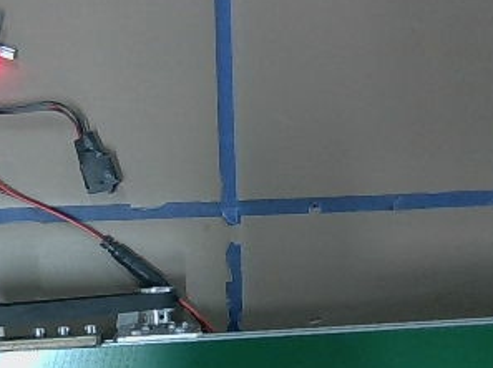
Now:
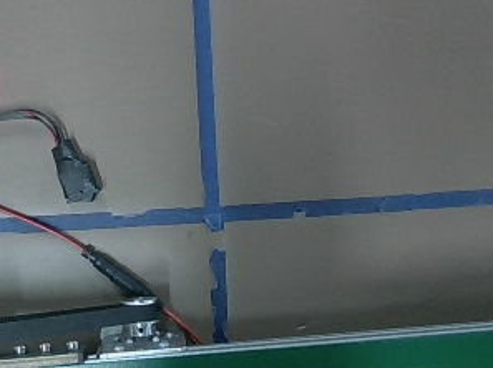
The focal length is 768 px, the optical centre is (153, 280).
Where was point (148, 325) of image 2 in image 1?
[164, 313]
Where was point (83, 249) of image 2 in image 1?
[102, 239]
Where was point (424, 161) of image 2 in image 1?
[437, 161]
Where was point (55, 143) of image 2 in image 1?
[78, 135]
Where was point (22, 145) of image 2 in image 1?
[45, 136]
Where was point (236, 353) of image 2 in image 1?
[248, 340]
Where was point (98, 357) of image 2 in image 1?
[115, 340]
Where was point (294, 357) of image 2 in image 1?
[307, 345]
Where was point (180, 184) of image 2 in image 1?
[197, 179]
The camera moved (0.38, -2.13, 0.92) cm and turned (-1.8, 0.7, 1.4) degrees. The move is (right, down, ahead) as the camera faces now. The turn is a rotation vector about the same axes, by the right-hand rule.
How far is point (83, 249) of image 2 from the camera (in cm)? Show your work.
Same point in image 1: (102, 239)
Lens distortion: small
Without the rotation = (102, 239) rotated by (1.8, -0.7, -1.4) degrees = (91, 216)
Shift in y = 216 - 249 = -33 px
Pixels from centre = 216 - 280 = -64 px
Depth = (focal length * move down - pixels from centre * move ahead) / shift = (768 * (-2.13) - (-64) * 0.92) / (-33) = (-1635.84 - (-58.88)) / (-33) = -1576.96 / (-33) = 47.8 cm
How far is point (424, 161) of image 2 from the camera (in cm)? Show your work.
Same point in image 1: (437, 161)
Lens distortion: small
Without the rotation = (437, 161) rotated by (1.8, -0.7, -1.4) degrees = (425, 130)
Shift in y = 130 - 161 = -31 px
Pixels from centre = 130 - 280 = -150 px
Depth = (focal length * move down - pixels from centre * move ahead) / shift = (768 * (-2.13) - (-150) * 0.92) / (-31) = (-1635.84 - (-138)) / (-31) = -1497.84 / (-31) = 48.3 cm
